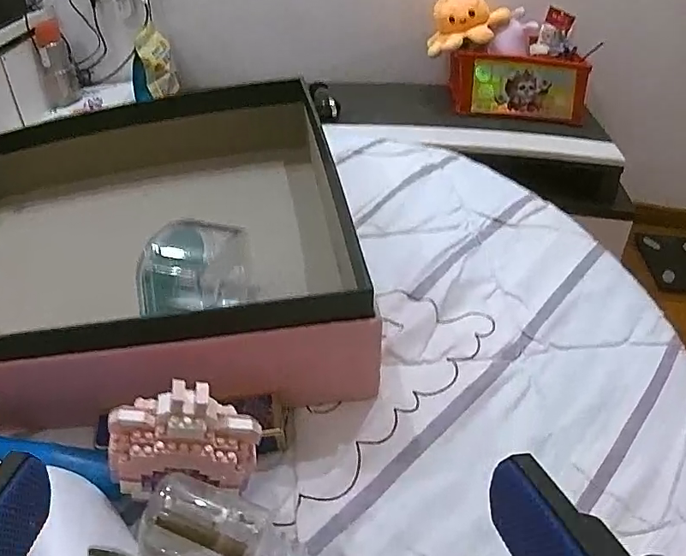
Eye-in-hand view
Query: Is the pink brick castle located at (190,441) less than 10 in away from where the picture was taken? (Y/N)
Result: Y.
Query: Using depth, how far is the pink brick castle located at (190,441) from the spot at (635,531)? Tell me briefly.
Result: Best guess: 6.6 in.
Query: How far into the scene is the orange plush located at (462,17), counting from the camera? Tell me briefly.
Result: Somewhere near 42.2 in.
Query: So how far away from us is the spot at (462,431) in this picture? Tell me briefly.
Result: Close to 8.0 in.
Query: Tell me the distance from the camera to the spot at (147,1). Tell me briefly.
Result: Looks like 47.7 in.
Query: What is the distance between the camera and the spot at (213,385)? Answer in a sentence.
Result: It's about 7.9 in away.
